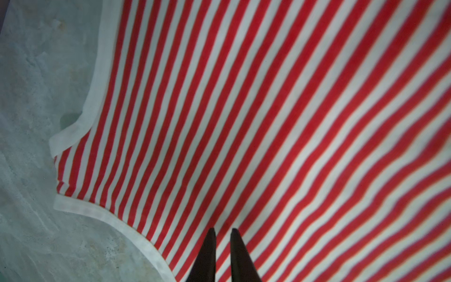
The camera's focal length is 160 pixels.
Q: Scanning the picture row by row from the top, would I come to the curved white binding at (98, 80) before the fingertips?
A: yep
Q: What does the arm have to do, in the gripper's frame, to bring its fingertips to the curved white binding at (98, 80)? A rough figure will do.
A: 3 inches left, 3 inches up, 2 inches forward
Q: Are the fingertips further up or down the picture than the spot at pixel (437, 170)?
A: down
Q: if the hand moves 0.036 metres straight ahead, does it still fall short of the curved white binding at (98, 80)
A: yep
